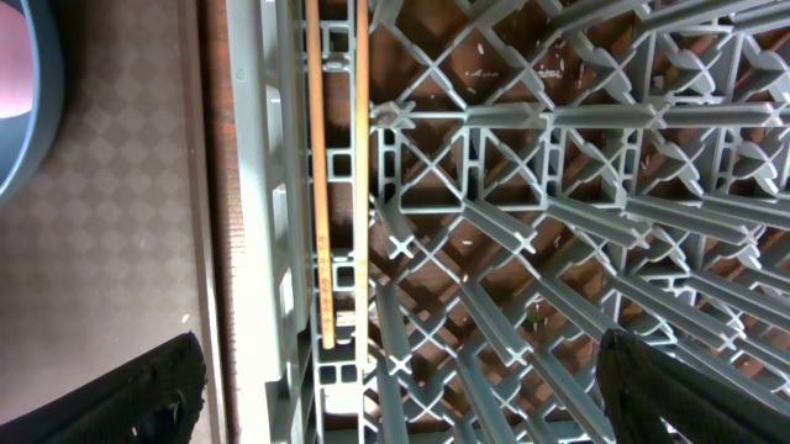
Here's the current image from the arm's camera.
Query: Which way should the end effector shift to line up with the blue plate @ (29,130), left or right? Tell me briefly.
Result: Left, judging by the image.
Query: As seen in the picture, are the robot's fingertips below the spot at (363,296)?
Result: Yes.
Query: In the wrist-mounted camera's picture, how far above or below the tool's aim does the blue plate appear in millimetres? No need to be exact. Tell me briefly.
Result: About 35 millimeters up.
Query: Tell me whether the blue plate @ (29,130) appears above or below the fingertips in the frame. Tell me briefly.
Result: In the frame, the blue plate @ (29,130) is above the fingertips.
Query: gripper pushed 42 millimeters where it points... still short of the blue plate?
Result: yes
